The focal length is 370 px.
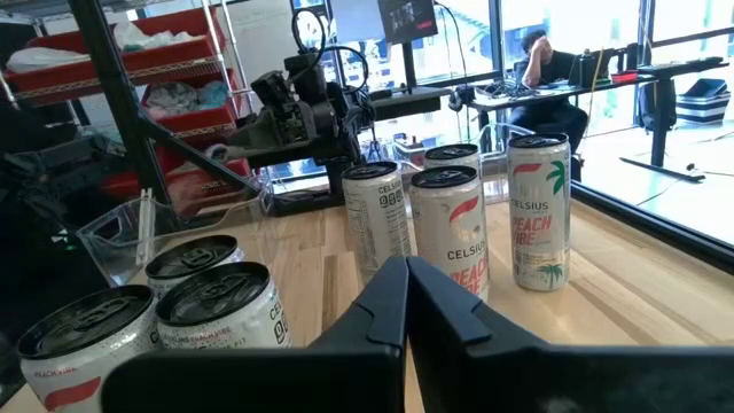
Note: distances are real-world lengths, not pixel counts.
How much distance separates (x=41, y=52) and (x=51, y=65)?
0.326 feet

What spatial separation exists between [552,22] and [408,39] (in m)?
2.494

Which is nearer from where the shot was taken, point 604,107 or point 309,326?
point 309,326

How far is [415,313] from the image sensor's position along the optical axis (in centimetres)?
8.6

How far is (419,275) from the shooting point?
0.089 metres

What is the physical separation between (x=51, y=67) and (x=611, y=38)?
14.369 ft

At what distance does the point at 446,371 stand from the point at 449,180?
0.231 meters

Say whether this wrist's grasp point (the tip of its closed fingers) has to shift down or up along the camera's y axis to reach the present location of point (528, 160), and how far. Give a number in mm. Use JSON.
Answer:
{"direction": "up", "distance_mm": 61}

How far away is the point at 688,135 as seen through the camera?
3.414 m

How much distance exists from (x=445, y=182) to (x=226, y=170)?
20.66 inches

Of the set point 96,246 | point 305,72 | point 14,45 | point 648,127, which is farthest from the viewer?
point 648,127

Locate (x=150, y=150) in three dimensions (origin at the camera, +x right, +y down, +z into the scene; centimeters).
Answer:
(-41.4, -10.4, 68.6)

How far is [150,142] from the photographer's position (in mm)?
689

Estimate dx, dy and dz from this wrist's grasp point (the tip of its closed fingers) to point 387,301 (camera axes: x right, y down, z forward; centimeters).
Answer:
(-0.8, 0.1, -3.4)

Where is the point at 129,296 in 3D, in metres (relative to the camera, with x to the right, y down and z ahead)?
(-0.125, 0.046, 0.188)

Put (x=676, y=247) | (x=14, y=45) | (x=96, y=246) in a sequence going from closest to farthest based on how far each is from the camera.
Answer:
(x=676, y=247) → (x=96, y=246) → (x=14, y=45)

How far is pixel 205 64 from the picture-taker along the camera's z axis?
230.9 cm

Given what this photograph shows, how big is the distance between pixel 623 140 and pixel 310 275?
3745mm

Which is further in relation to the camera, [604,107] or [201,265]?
[604,107]

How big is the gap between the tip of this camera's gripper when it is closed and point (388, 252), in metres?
0.254

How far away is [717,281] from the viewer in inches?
13.64

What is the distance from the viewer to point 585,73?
2.701 meters

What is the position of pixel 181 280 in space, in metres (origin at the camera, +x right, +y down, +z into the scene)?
(-0.105, 0.041, 0.203)

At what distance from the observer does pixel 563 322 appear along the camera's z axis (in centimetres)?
33.1

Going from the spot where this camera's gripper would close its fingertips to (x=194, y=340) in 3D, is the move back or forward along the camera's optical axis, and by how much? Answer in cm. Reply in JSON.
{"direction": "forward", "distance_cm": 4.9}

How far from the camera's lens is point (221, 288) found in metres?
0.181

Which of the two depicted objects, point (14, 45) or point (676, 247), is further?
point (14, 45)
